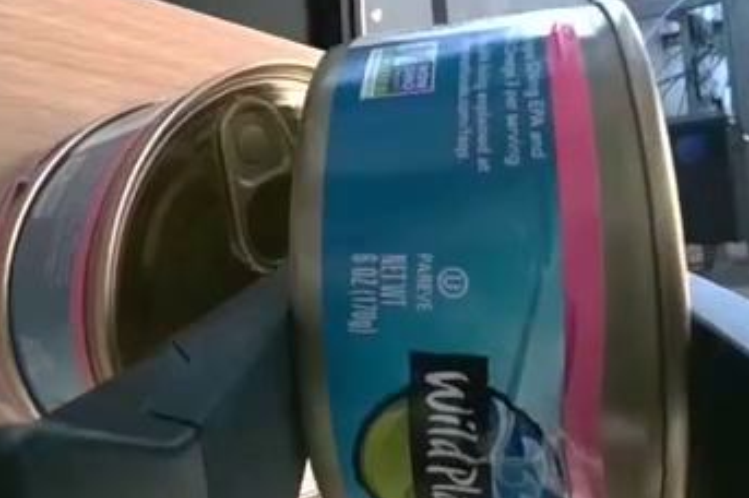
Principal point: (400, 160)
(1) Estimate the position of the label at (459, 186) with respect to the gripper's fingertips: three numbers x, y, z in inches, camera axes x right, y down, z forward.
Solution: -0.2, -0.6, -1.0
